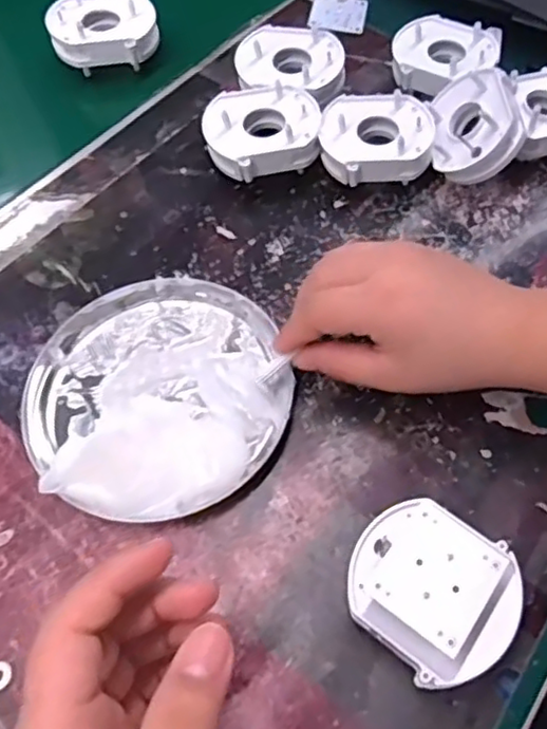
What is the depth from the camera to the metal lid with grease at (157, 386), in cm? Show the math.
Edge pixels: (21, 400), (292, 400)
Physical size across the view ≈ 13.6 cm
Size in the image = 292 - 21 = 271 px
Focal length ≈ 670 px
Depth = focal length * physical size / size in the image = 670 * 13.6 / 271 = 33.6 cm
